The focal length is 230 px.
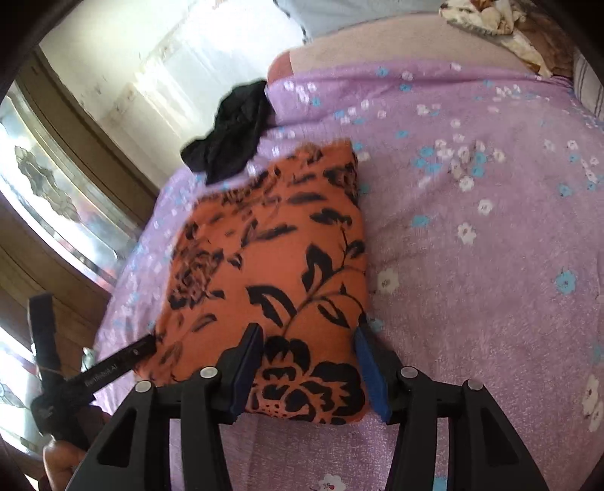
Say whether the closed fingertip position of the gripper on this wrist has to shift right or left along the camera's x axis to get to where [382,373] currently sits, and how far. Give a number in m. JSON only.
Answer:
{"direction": "right", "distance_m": 0.026}

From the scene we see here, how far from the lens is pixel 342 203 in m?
0.181

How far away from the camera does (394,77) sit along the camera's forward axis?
33.5cm

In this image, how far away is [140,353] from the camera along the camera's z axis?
16.4 cm

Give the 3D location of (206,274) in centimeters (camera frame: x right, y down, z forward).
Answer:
(-9.0, 0.7, 19.9)

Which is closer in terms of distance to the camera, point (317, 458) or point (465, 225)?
point (317, 458)

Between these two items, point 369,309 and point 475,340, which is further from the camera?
point 369,309

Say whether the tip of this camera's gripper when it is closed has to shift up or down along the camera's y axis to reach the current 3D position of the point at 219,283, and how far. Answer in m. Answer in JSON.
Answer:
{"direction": "up", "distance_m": 0.023}

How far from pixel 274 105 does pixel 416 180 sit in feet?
1.470

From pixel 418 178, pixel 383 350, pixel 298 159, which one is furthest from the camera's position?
pixel 298 159

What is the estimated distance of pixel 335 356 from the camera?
10.7 centimetres

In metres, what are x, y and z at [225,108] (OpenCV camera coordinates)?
(-0.242, -0.476, 0.555)

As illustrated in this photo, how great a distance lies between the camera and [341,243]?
0.152 m

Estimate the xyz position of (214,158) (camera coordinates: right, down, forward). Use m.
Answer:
(-0.213, -0.250, 0.471)

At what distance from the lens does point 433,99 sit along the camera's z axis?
295mm

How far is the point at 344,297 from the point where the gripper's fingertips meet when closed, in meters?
0.028

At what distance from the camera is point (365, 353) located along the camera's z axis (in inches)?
3.70

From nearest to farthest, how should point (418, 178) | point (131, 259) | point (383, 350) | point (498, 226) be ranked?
point (383, 350) < point (498, 226) < point (418, 178) < point (131, 259)

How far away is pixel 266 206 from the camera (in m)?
0.202

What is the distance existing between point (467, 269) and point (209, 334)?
188 millimetres

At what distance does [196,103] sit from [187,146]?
1.374 m

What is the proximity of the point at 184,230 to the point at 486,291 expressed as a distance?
0.317 metres

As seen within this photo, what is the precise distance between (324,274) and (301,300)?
21 mm

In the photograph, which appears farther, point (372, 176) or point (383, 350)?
point (372, 176)

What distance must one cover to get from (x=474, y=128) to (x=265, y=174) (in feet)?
0.966

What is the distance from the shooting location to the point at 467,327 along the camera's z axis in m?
0.119

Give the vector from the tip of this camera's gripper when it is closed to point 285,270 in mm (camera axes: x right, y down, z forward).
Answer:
(-14, -34, 16)
